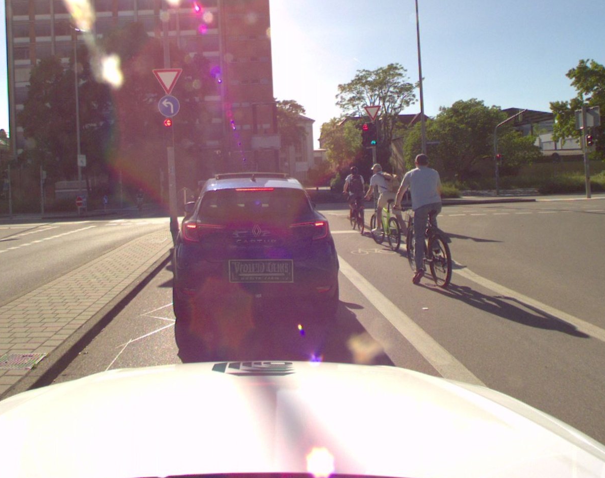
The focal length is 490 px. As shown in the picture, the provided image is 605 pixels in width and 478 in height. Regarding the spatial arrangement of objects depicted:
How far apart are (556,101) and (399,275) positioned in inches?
2002

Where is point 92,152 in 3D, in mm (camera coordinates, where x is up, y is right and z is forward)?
(8390, -20898, 45900)

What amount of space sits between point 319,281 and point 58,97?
50370 mm

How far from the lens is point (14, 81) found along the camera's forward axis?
7183 cm

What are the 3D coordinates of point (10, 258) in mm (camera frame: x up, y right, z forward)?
(-445, -6391, 10159)

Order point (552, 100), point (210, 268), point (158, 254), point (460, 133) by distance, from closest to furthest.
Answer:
point (210, 268), point (158, 254), point (460, 133), point (552, 100)

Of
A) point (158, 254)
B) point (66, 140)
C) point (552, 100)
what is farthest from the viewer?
point (552, 100)

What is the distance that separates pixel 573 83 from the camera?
4900cm

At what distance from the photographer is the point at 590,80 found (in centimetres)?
5159

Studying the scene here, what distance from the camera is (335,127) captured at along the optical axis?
78.7 meters

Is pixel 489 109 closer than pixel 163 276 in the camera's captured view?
No

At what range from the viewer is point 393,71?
6481 centimetres

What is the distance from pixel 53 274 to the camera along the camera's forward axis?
8003 mm

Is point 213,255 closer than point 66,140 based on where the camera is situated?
Yes

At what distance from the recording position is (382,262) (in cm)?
893

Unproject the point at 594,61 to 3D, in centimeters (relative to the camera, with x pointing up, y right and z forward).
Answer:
(1813, 2940, 5221)

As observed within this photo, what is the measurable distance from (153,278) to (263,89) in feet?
243

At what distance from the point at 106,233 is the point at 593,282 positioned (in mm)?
12851

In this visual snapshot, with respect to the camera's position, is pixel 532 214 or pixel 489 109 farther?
pixel 489 109

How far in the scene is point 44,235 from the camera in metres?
15.4

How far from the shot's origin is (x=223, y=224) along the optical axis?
196 inches

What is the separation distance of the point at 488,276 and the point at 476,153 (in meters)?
37.6

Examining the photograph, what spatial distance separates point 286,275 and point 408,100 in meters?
68.5
